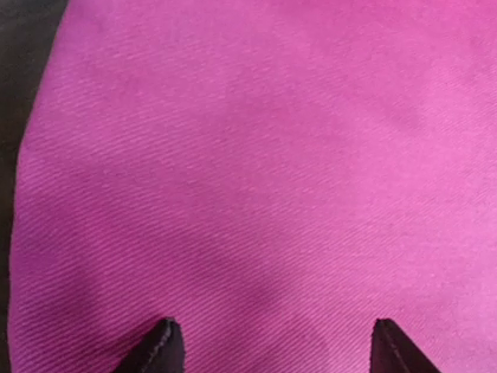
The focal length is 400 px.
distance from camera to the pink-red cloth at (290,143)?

approx. 13.6 centimeters

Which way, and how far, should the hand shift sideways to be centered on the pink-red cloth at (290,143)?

0.4 centimeters right

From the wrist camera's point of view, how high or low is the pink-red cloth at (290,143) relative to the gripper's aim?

2.7 centimeters up

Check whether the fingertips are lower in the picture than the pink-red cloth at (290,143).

yes

